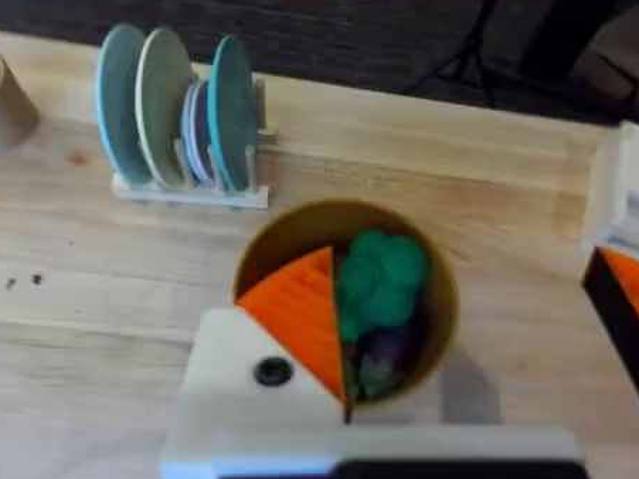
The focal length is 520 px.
- Judging by depth only, is the surface at (537,128) nearer to the viewer than the green leafy vegetable near (383,277)? (yes/no)
- no
- Guess how far the bucket near (274,244) is from the lens. Reply in plain English.
- The camera is separated from the bucket near (274,244) by 34.5 cm.
- Please tell me the depth of the surface at (159,401) as seen from the camera. Reply in plain English.
- The camera is separated from the surface at (159,401) by 37.5 cm.
